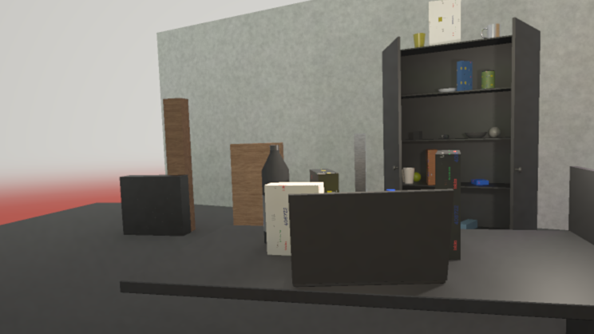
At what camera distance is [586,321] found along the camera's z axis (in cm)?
128.7

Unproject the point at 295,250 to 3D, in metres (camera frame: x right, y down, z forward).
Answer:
(-0.002, 0.183, 0.948)

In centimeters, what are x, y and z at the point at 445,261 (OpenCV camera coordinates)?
(32.6, 20.8, 95.0)

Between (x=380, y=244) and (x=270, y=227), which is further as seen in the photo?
(x=270, y=227)

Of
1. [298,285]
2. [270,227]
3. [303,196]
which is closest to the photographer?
[303,196]

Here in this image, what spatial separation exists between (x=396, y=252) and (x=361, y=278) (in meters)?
0.10

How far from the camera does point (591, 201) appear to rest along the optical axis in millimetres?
1252

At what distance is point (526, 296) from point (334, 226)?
0.41 metres

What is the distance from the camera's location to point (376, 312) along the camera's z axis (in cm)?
229.0

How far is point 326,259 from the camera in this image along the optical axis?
95.3 cm

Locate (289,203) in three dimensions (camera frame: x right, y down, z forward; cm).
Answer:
(-1.6, 7.7, 91.7)

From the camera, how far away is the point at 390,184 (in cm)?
276.3

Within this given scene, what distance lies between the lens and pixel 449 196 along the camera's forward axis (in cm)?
90.6

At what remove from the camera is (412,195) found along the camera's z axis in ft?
2.97

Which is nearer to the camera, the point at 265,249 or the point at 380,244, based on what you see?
the point at 380,244

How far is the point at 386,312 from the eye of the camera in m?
2.27

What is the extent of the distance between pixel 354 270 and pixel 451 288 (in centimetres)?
21.2

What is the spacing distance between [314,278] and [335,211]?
16.8cm

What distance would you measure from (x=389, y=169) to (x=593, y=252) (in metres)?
1.63

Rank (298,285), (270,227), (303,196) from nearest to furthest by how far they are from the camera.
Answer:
(303,196) → (298,285) → (270,227)

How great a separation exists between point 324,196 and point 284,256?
1.242ft

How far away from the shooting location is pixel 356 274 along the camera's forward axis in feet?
3.16
